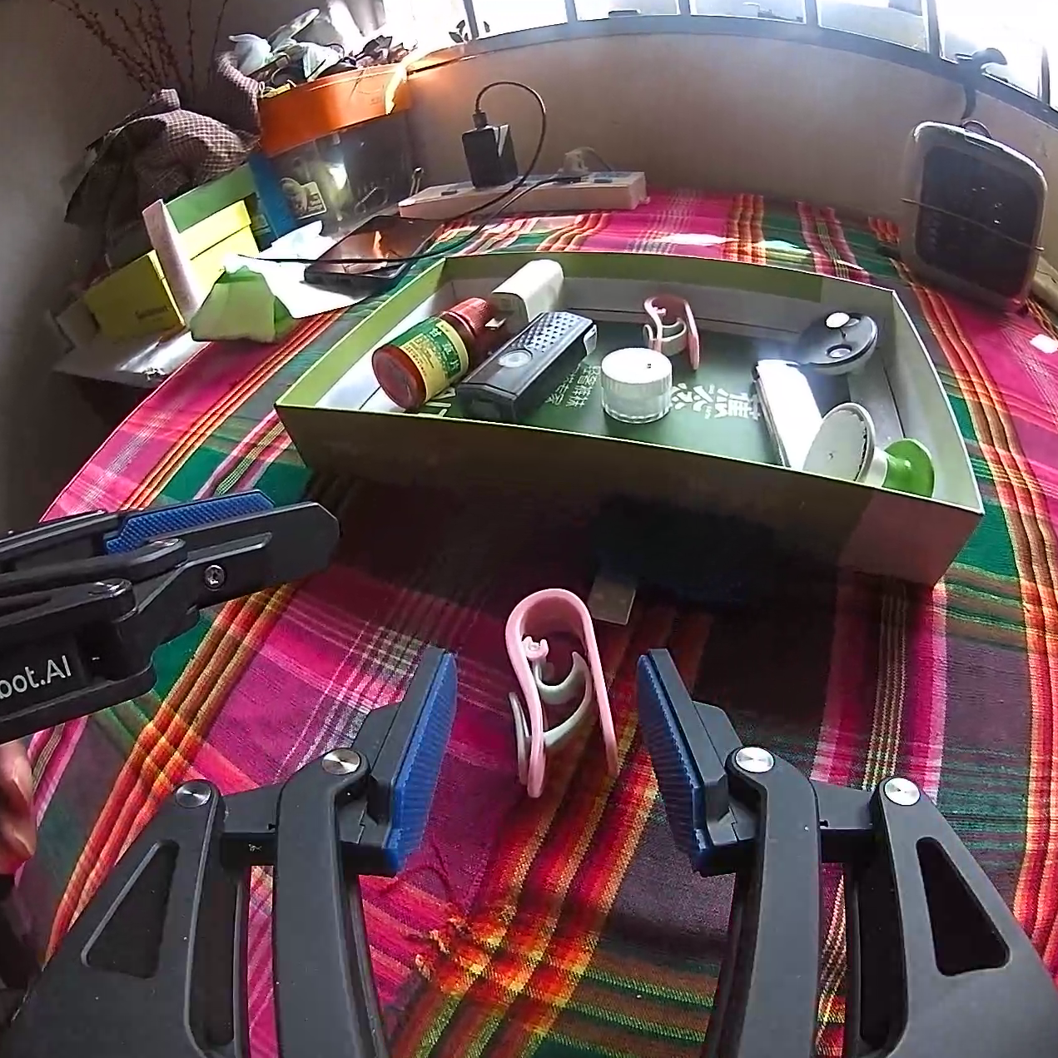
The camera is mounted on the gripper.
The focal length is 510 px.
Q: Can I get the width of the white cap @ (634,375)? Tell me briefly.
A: 0.026 metres
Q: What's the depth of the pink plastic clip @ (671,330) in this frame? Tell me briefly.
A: Roughly 0.211 metres.
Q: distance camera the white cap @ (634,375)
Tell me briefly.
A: It's about 0.180 metres away.
